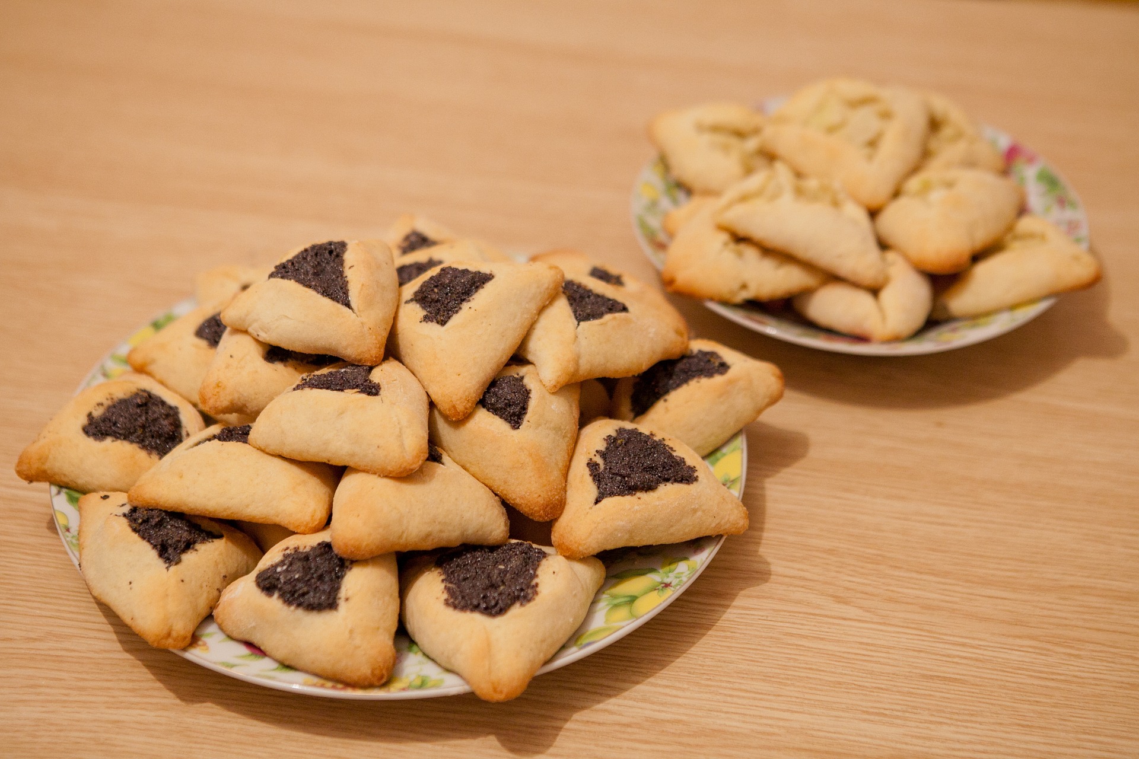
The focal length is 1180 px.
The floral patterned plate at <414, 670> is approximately 206 millimetres in width.
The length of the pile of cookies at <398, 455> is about 261 millimetres.
